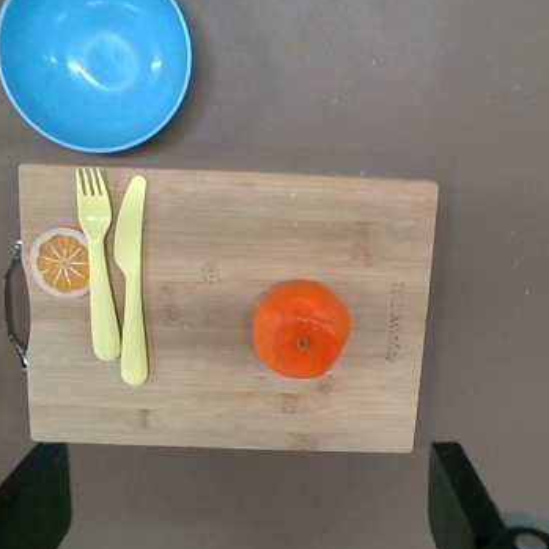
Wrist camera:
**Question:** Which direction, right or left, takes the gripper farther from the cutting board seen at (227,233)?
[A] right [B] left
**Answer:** A

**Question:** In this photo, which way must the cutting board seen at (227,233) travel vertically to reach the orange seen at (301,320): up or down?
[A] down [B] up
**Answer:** A

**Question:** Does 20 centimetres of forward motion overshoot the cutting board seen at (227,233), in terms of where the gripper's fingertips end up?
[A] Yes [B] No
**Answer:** B

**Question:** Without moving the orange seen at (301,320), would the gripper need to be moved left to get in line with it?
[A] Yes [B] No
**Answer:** B

